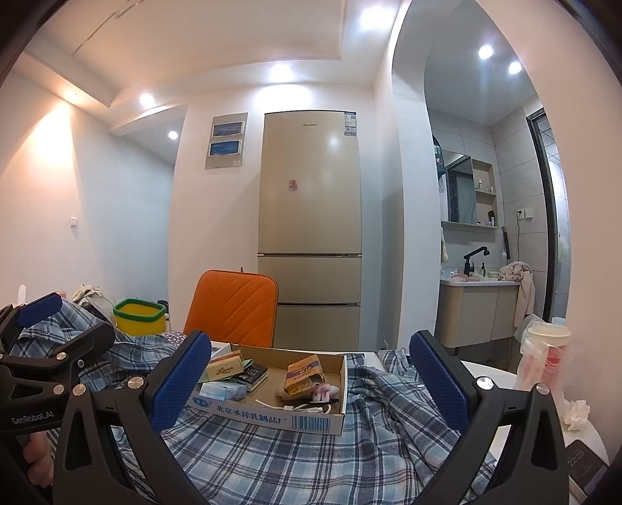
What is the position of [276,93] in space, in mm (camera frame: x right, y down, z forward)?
(-288, -1440, 1647)

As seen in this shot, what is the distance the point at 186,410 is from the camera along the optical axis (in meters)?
0.269

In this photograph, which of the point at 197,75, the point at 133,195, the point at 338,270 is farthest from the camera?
the point at 133,195

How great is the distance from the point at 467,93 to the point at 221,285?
2197 millimetres

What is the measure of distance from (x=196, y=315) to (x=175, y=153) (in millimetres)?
3091

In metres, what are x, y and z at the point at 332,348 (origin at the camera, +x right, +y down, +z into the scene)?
(0.110, 0.445, 1.171)

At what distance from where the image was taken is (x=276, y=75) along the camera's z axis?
154.8 cm

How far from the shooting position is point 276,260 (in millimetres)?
1169

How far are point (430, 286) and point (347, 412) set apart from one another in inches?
43.80

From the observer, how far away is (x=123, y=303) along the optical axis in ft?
1.566

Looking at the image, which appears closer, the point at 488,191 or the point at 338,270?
the point at 338,270

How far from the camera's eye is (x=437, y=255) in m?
1.217

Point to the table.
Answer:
(502, 375)

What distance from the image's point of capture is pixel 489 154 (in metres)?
1.584

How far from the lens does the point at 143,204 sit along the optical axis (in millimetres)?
2613

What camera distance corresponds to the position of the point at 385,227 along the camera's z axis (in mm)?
1582

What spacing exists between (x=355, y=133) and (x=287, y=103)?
0.901 m

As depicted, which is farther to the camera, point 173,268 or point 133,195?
point 133,195
